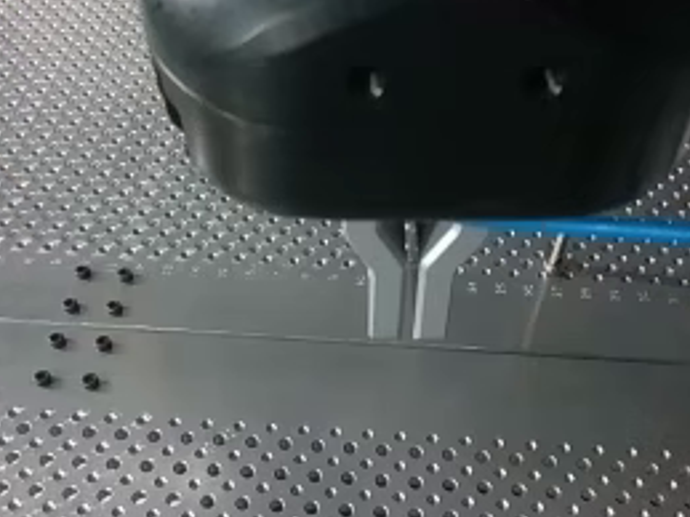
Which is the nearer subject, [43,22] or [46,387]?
[46,387]

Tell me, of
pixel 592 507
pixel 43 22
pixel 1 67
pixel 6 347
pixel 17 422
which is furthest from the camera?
pixel 43 22

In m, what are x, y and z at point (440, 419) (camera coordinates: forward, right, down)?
(0.503, 0.060, 0.101)

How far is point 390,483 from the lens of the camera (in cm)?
47.3

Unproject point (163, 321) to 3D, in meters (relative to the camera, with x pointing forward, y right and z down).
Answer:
(0.550, -0.123, 0.043)

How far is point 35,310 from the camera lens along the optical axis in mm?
555

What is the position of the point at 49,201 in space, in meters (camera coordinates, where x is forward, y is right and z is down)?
(0.627, -0.228, -0.044)

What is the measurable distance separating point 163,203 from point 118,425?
0.20 metres

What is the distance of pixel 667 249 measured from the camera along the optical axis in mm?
601

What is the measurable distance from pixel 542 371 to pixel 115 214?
334mm

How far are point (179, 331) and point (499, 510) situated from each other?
237 mm

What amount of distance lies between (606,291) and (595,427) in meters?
0.11

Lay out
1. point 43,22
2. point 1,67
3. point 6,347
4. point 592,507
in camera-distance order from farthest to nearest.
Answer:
point 43,22 > point 1,67 > point 6,347 > point 592,507

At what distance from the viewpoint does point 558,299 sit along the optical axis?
0.57 metres

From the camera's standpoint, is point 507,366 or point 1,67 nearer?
point 507,366

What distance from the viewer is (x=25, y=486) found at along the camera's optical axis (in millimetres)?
469

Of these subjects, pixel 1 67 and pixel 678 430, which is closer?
pixel 678 430

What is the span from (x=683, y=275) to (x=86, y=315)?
422 millimetres

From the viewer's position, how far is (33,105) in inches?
27.77

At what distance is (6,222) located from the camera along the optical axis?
61.0 centimetres

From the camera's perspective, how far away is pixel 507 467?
48.1 centimetres

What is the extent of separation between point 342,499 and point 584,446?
15.2 cm

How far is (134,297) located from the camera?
564mm
